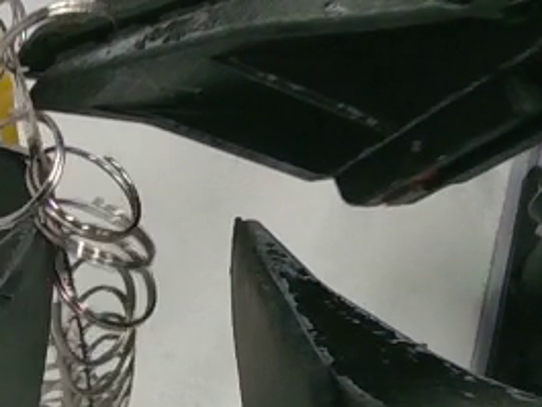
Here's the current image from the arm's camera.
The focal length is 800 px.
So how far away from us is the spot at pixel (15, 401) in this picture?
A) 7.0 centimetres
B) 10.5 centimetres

B) 10.5 centimetres

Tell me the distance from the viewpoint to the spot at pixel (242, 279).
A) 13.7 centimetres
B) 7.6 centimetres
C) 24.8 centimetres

A) 13.7 centimetres

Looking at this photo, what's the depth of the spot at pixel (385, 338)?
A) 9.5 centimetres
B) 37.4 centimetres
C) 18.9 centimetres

A) 9.5 centimetres

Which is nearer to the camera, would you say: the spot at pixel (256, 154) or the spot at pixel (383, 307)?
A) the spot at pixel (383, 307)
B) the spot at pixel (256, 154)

B) the spot at pixel (256, 154)

